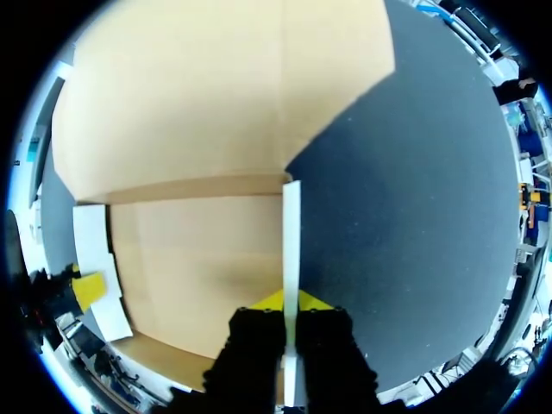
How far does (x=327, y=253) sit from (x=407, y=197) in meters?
0.069

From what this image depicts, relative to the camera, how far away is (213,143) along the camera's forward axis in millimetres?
100

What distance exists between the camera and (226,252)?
0.346 ft

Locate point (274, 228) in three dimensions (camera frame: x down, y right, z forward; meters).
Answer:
(0.004, -0.008, 0.104)

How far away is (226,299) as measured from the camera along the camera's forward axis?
108 millimetres

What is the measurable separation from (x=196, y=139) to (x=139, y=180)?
0.058 metres

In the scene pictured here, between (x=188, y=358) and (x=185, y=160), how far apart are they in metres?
0.163

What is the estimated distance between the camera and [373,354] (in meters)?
0.116

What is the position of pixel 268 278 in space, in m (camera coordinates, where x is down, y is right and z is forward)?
(0.034, -0.012, 0.106)

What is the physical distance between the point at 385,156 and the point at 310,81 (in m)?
0.073

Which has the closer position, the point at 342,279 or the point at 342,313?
the point at 342,313

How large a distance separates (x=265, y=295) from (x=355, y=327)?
73 mm

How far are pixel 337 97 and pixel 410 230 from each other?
10.5cm

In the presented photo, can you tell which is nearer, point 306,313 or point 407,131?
point 306,313

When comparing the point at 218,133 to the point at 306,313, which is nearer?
the point at 306,313

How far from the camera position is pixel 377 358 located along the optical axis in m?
0.117

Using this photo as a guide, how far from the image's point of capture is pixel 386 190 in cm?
10.5

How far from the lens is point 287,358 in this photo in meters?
0.075

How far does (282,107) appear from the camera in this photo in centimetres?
9.8

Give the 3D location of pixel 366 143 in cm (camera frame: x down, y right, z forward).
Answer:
(-5.1, 5.1, 10.3)

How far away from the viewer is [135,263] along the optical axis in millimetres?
108
